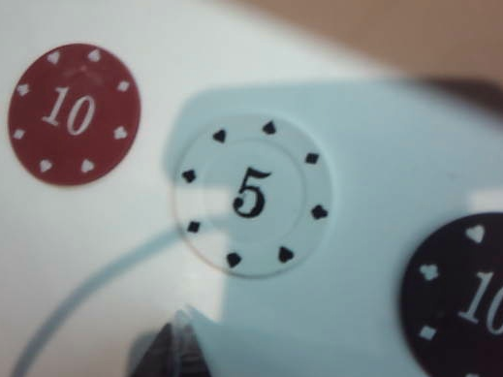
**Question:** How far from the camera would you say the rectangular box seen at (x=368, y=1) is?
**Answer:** 0.106 m

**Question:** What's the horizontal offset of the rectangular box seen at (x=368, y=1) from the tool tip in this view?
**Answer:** right 0.044 m

